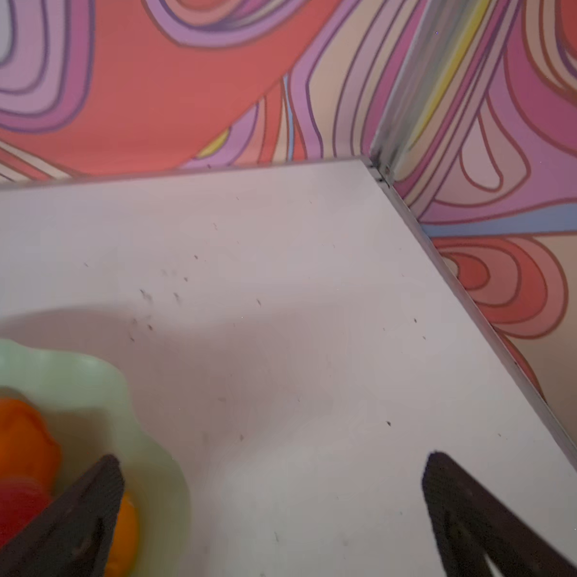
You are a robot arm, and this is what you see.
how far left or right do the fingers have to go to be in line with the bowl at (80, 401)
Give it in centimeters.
Left by 10.9 cm.
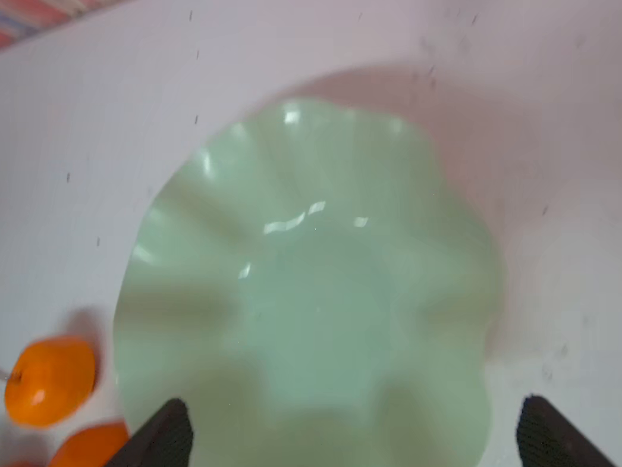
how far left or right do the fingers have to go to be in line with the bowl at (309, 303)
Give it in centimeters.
Left by 2.4 cm.
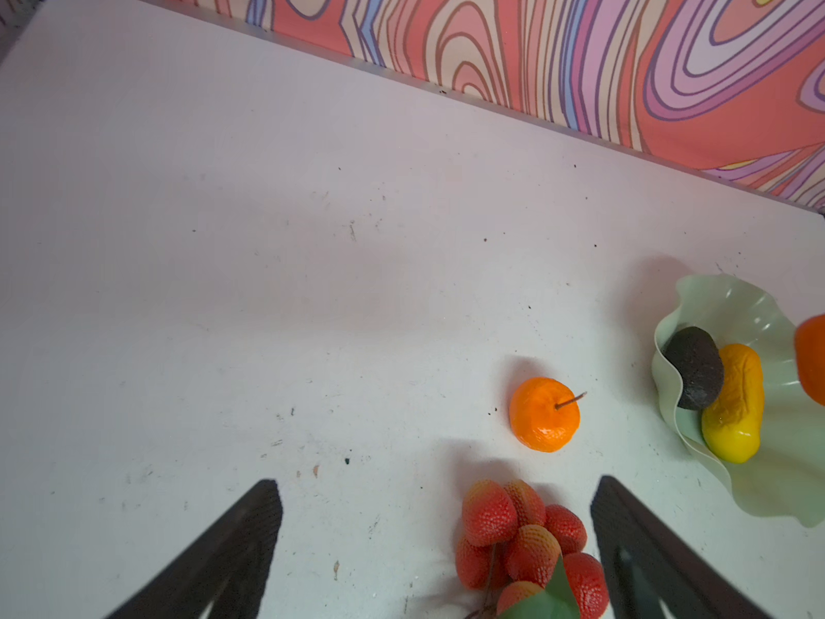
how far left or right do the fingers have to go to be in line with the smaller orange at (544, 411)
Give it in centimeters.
Right by 9.6 cm.
